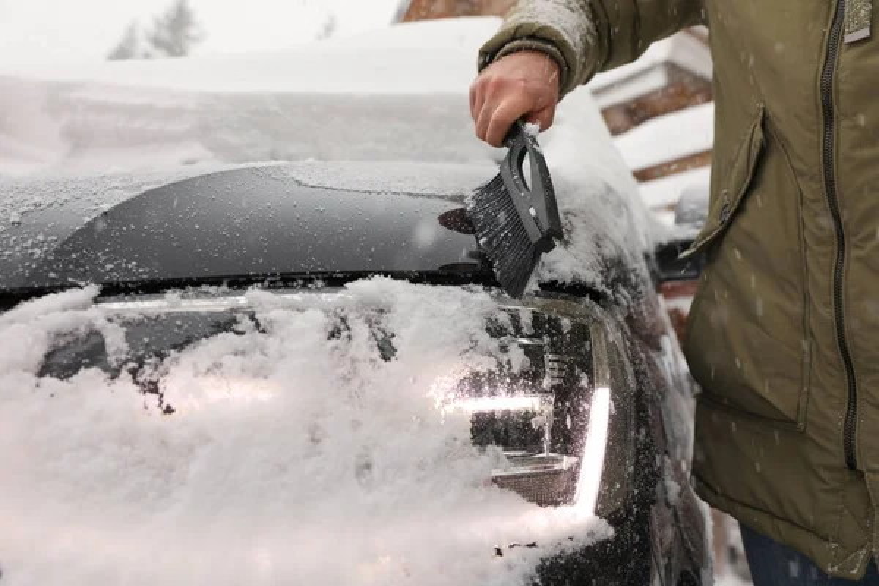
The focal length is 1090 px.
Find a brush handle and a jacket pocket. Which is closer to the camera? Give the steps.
Brush handle: at (533, 189), depth ~ 96.5 cm
Jacket pocket: at (753, 287), depth ~ 107.9 cm
Compare the depths: 96.5 < 107.9
Closer: brush handle
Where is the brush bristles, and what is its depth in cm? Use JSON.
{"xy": [503, 236], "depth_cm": 97.5}
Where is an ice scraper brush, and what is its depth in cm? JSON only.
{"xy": [516, 213], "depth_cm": 98.4}
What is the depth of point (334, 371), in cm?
88.0
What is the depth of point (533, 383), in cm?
90.2
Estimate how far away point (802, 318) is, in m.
1.027
